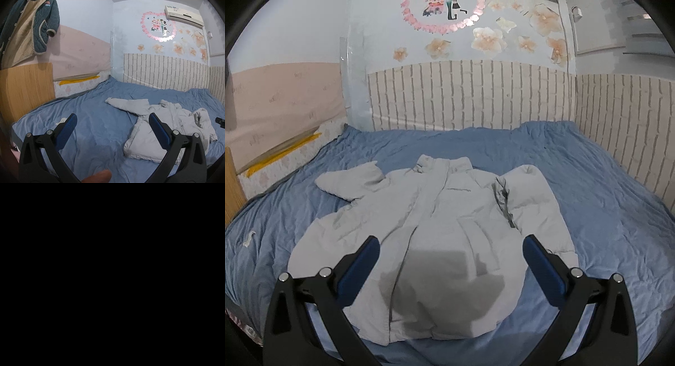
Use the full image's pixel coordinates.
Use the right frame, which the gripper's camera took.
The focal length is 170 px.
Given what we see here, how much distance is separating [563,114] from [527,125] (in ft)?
1.489

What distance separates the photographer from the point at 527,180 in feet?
1.544

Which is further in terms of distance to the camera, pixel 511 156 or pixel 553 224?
pixel 511 156

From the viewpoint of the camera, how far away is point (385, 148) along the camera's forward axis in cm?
108.0

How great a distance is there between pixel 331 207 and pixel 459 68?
51.37 inches

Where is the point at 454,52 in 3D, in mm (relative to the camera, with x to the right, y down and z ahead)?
(34, -1066, 1099)

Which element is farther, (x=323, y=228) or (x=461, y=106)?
(x=461, y=106)

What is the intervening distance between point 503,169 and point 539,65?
3.616 feet

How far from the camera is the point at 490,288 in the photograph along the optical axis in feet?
0.784

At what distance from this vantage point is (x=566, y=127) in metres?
1.116

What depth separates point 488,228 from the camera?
0.388 meters

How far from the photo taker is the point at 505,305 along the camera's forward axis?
0.227 meters

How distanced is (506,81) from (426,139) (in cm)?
82.0

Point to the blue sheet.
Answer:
(604, 197)

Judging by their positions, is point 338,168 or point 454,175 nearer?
point 454,175

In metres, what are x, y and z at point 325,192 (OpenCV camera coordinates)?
(-0.545, 0.032, 0.618)

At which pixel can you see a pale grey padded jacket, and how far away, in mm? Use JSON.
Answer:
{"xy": [438, 222], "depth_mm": 390}

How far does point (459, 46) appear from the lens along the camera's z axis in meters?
1.070

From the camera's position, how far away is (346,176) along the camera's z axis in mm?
613
